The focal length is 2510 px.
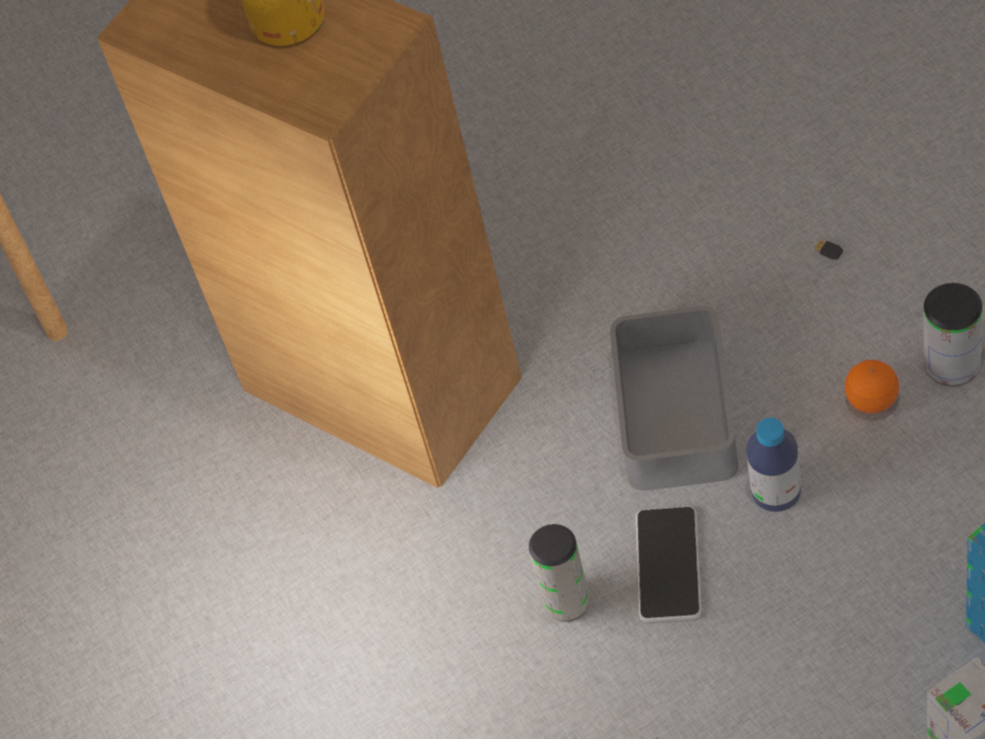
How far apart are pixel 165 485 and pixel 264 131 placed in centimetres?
67.1

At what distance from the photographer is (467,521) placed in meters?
2.93

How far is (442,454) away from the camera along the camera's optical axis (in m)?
2.93

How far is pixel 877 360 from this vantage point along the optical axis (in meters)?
2.92

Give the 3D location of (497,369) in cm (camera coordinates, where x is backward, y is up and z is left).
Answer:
(-296.3, 0.0, -0.5)

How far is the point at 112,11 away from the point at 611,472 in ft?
3.45

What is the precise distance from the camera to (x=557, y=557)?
2732 mm

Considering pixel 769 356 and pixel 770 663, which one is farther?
pixel 769 356

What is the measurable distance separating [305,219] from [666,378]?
59.2 cm

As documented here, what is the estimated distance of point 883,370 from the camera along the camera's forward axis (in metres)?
2.90

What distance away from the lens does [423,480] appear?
9.748ft

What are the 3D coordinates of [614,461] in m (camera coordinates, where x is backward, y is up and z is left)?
(-2.948, -0.107, -0.143)

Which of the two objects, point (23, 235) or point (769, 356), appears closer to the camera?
point (769, 356)

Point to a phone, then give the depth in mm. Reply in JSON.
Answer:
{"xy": [668, 564], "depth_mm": 2851}

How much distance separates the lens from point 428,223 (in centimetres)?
266.9

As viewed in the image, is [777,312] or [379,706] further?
[777,312]

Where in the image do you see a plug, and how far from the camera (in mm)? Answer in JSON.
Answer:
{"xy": [829, 250], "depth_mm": 3060}

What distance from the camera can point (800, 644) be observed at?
278.0 centimetres

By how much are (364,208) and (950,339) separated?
0.73 meters
